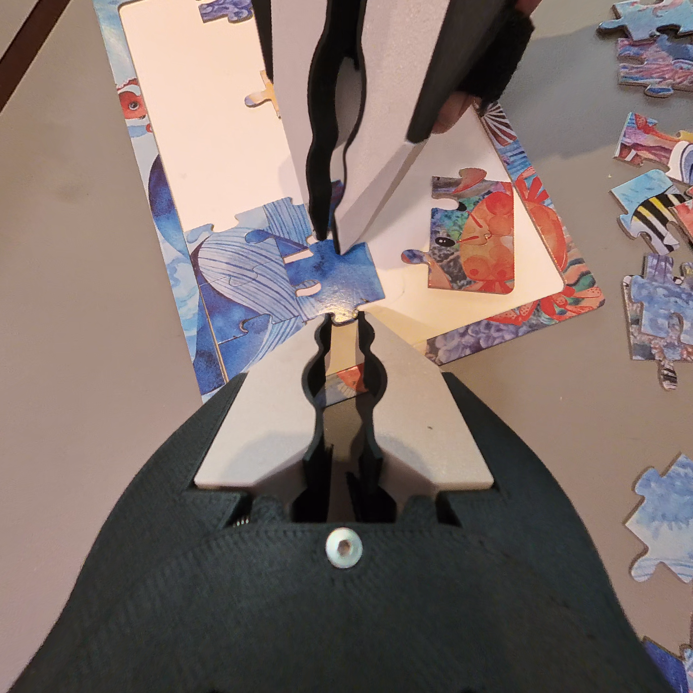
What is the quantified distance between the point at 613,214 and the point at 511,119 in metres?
0.082

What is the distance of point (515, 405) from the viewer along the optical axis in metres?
0.148

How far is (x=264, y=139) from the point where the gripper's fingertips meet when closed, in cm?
12.1

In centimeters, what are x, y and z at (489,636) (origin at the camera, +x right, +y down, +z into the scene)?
(2.0, 4.0, 4.0)

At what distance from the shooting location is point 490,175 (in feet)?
0.557

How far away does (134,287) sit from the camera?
157mm

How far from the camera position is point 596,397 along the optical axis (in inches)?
5.85

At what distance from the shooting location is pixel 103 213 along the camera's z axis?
0.540 feet

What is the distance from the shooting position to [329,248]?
16.2cm

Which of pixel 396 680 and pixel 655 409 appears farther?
pixel 655 409

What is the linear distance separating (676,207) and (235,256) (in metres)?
0.250

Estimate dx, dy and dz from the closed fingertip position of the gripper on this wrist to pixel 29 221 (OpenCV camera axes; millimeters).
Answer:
(-179, -55, 12)

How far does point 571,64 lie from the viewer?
183 mm

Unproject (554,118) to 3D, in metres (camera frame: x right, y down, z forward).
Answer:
(0.126, -0.138, 0.176)

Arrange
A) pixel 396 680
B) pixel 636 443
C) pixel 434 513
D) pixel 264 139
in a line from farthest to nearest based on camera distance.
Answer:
1. pixel 264 139
2. pixel 636 443
3. pixel 434 513
4. pixel 396 680

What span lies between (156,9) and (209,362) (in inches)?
9.32

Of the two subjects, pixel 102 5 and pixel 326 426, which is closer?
pixel 326 426

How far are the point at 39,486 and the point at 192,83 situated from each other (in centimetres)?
23.9

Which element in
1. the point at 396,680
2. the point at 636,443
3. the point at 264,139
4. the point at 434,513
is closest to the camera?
the point at 396,680

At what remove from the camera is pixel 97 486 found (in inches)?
5.51

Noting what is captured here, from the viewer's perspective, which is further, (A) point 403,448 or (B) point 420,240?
(B) point 420,240

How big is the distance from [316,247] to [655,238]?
7.47 inches

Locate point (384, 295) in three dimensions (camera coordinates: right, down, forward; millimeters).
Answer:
(21, -27, 157)

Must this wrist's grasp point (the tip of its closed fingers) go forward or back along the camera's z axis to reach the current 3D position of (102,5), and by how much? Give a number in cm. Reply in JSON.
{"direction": "forward", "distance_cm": 3.8}

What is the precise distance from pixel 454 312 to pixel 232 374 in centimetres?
12.1

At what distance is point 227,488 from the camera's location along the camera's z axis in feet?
0.206

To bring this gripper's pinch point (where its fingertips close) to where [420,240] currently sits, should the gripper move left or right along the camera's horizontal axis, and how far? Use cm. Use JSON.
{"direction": "right", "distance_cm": 4.1}
